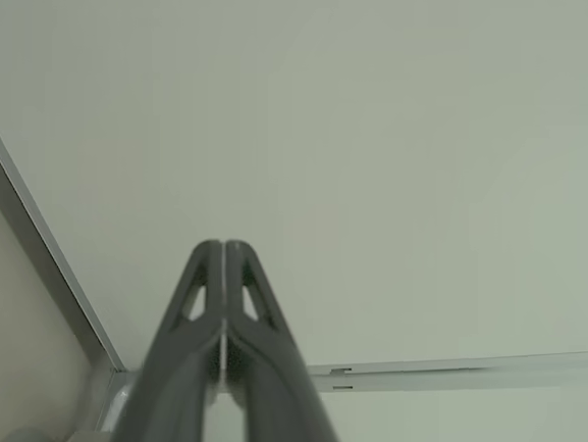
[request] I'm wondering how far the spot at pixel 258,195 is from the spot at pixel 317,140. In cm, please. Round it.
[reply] 11 cm
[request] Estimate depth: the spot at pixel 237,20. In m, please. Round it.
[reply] 0.53 m
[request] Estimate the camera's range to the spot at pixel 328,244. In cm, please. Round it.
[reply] 70 cm
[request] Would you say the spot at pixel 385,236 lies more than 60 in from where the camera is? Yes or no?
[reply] No
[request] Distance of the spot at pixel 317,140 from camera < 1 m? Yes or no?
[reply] Yes
